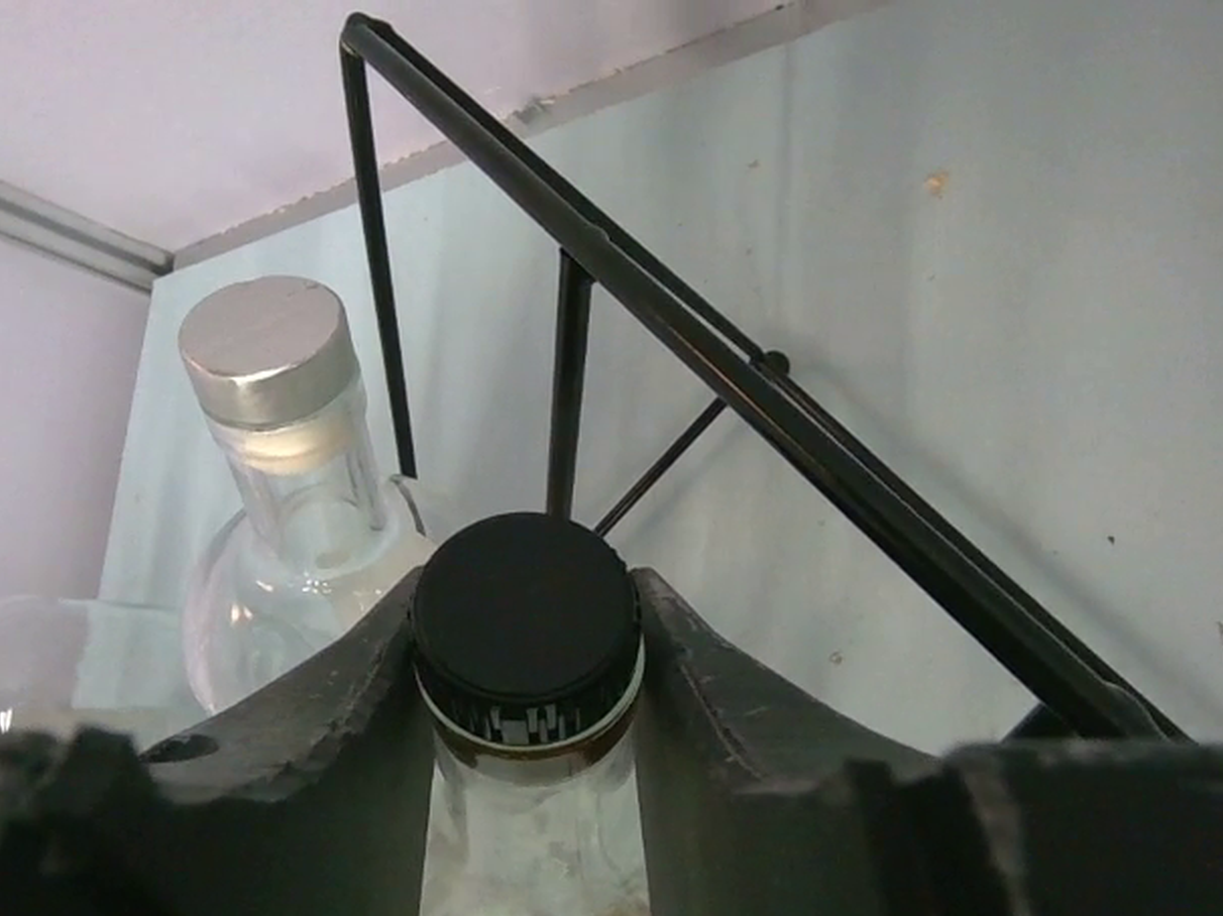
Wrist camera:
If the robot turned its wrist camera as little as possible so that the silver cap at <263, 333> ended up dead centre, would it turn right or left?
left
If the black cap at <525, 626> and the silver cap at <263, 333> were slid sideways until both sat on one line of sight from the camera, which would block the view of the other, the silver cap at <263, 333> or the black cap at <525, 626>?
the black cap
Which side should I shove the silver cap at <263, 333> from, right or left, so it slides out of the frame across the closer side edge?
right
In a depth image where larger numbers mean farther from the camera, which would have the smaller value, the silver cap at <263, 333> or the black cap at <525, 626>?
the black cap
